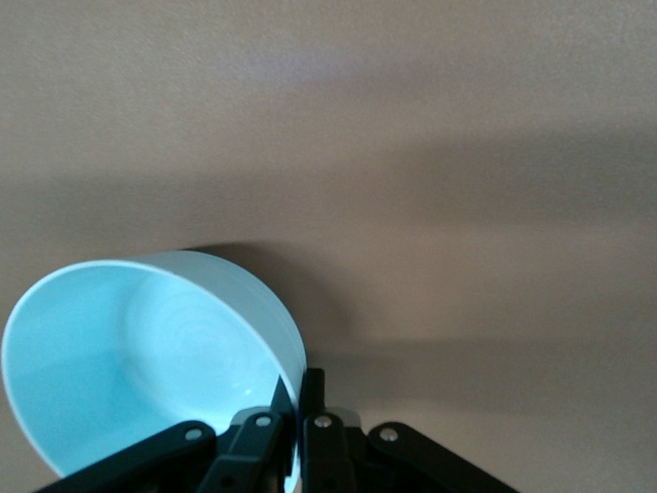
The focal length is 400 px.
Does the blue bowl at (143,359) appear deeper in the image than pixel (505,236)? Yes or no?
Yes
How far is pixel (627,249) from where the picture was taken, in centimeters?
Approximately 14.2 cm
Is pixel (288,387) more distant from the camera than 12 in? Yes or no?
No
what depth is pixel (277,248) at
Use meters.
Approximately 0.164 m
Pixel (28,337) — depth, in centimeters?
Approximately 14.6 cm
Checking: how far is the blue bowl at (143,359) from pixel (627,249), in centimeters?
Approximately 20.7 cm
